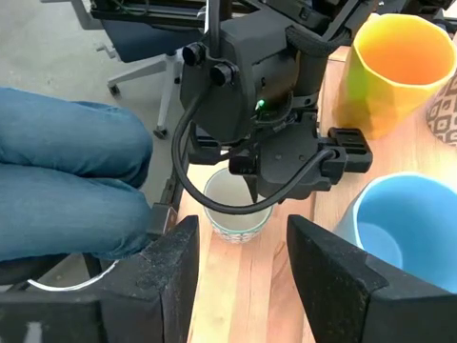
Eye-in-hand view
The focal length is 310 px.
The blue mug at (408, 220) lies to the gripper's right.
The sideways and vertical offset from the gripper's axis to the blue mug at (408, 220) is 15.1 centimeters right and 7.0 centimeters down.
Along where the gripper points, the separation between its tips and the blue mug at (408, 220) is 13.1 centimeters.
